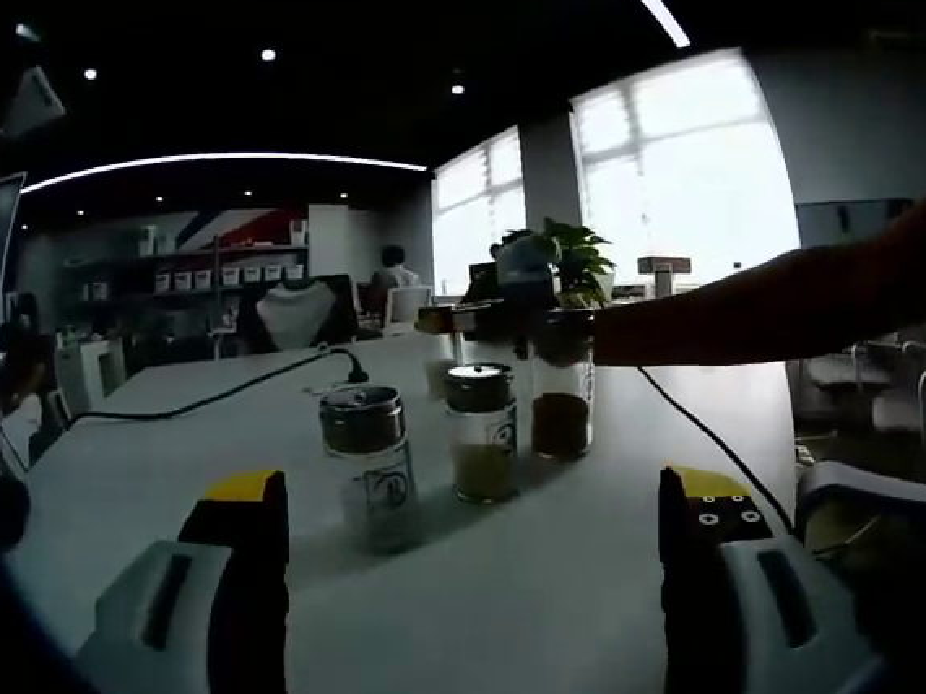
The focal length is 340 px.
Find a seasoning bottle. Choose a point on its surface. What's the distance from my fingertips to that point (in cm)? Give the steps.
Where the fingertips would meet: pixel (469, 456), depth ≈ 12.4 cm
Seasoning bottle: pixel (481, 400), depth ≈ 20.2 cm
Forward = object depth − fingertip depth = 20.2 − 12.4 = 7.8 cm
Right of the fingertips ≈ 0.6 cm
Down from the fingertips ≈ -0.5 cm
Straight-line distance = √(forward² + right² + down²) = √(7.8² + 0.6² + (-0.5)²) = 7.8 cm
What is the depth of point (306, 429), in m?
0.333
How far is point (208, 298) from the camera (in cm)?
359.5
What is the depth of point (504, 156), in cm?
332.9
